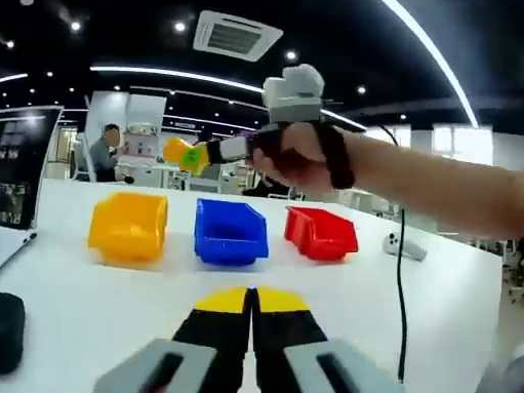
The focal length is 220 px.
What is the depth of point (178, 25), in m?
2.074
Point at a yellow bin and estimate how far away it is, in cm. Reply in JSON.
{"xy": [118, 239], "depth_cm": 26.5}
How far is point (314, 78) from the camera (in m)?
0.219
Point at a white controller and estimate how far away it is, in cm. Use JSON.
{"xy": [411, 249], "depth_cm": 41.4}
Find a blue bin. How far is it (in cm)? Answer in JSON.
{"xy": [230, 229], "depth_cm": 46.2}
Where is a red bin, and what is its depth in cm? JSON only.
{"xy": [309, 231], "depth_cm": 40.4}
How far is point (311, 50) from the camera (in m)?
2.500
